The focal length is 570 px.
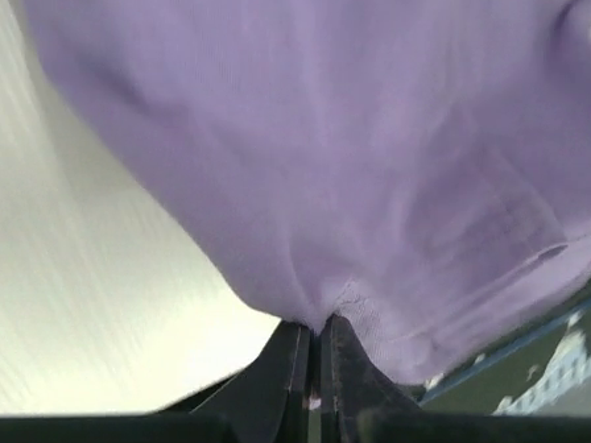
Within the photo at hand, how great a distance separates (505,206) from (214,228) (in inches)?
4.09

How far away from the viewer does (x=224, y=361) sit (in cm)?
23.0

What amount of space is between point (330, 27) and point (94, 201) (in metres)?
0.093

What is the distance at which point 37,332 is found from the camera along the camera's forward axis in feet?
0.634

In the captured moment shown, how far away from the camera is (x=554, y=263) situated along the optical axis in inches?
7.78

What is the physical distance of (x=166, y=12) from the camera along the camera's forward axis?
0.165 meters

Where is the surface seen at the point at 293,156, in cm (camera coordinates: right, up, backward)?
(0.0, 2.2, -19.7)

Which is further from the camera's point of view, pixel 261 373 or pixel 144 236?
pixel 144 236

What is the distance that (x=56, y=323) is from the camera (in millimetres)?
194

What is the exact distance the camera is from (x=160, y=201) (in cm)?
18.4

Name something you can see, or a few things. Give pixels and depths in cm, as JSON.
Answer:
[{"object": "purple cloth", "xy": [356, 135], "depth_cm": 20.3}]

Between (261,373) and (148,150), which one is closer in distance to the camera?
(261,373)

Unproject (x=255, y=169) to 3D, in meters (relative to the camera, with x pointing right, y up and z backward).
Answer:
(-0.013, 0.017, -0.191)

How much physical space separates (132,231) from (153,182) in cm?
2.2

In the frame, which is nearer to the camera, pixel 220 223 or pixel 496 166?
pixel 220 223

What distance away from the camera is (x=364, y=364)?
0.332 ft

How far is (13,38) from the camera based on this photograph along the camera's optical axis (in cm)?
15.7

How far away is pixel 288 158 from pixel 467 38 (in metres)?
0.080
